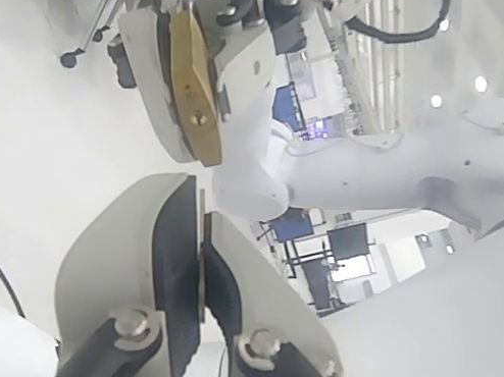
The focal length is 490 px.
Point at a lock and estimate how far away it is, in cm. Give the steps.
Pixel: (193, 82)
Endpoints: (179, 10), (206, 166)
Size in pixels = sqrt((206 - 179)^2 + (166 - 10)^2) = 158 px
Real size: about 5.3 cm
Depth = focal length * real size / size in pixels = 490 * 5.3 / 158 = 16.4 cm
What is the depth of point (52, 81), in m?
1.91
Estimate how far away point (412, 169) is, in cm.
53.0
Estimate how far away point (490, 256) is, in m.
0.39
